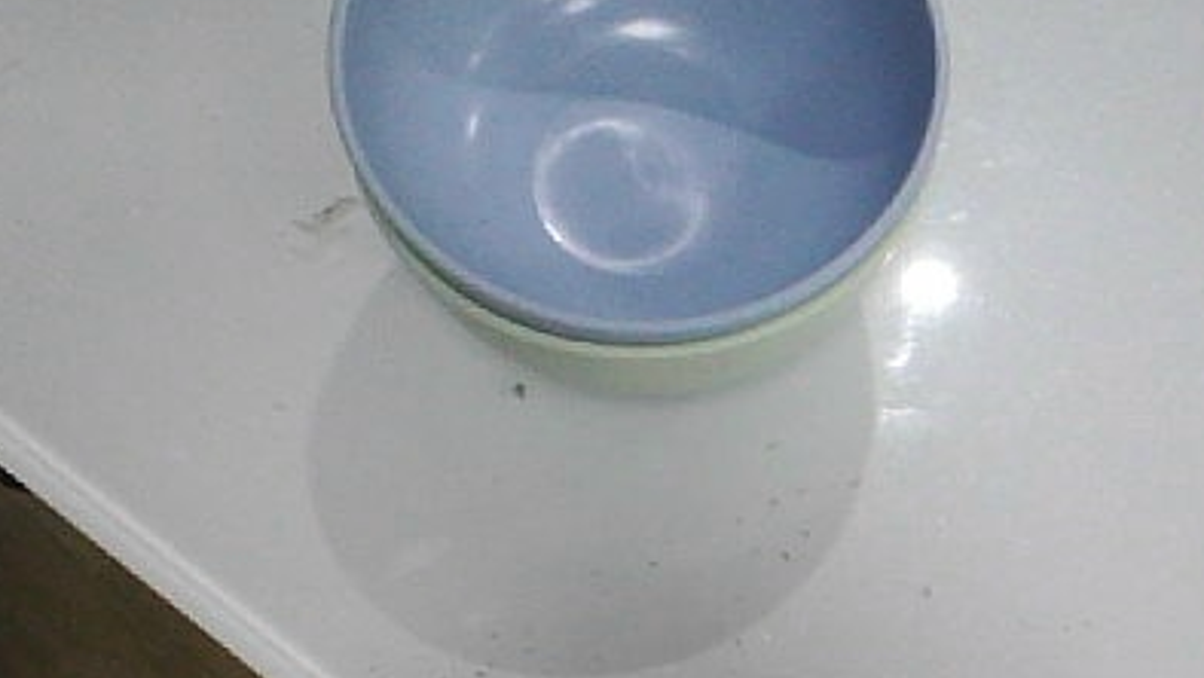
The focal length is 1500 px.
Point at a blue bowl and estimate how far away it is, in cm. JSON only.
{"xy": [640, 56], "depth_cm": 39.1}
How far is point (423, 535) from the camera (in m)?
0.367
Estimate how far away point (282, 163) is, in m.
0.410
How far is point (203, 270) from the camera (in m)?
0.397
